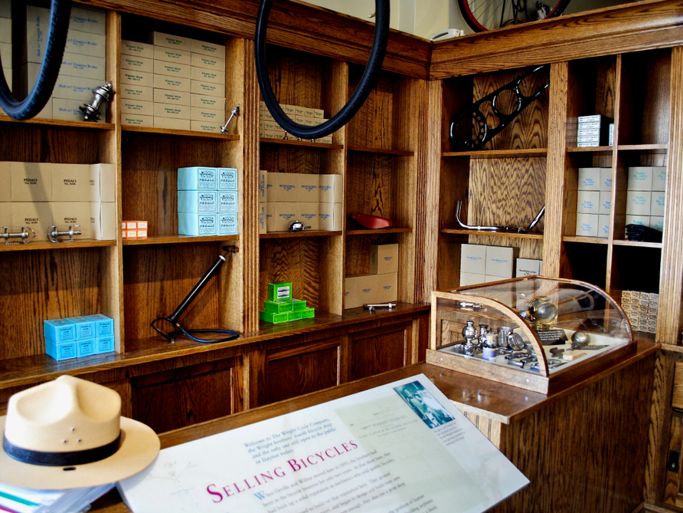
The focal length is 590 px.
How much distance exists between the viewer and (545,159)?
3.82 metres

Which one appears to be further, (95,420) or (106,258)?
(106,258)

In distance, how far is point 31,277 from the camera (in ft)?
8.56

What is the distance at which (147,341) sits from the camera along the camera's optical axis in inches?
113

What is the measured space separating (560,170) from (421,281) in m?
1.16

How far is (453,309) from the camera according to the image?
2.28 m

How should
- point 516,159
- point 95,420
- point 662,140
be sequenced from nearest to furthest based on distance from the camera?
1. point 95,420
2. point 662,140
3. point 516,159

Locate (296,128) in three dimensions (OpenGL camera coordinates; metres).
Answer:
(-0.13, 0.37, -1.71)

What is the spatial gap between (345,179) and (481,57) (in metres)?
1.14

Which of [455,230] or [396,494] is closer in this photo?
[396,494]

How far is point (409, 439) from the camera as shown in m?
1.63

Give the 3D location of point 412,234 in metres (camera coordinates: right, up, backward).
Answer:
(0.47, 0.15, -3.93)

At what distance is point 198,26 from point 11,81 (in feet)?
2.74

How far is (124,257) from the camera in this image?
2893 millimetres

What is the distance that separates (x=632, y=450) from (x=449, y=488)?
1705mm

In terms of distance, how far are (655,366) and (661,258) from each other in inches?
21.9

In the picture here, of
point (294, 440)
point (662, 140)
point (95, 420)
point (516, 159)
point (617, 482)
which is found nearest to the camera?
point (95, 420)

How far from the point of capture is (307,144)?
128 inches

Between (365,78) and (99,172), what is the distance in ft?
4.85

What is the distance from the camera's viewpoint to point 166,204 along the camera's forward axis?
2995 mm

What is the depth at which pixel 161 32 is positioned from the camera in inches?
111

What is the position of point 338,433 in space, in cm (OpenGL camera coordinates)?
(-1, -47, -157)

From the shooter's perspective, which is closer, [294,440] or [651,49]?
[294,440]
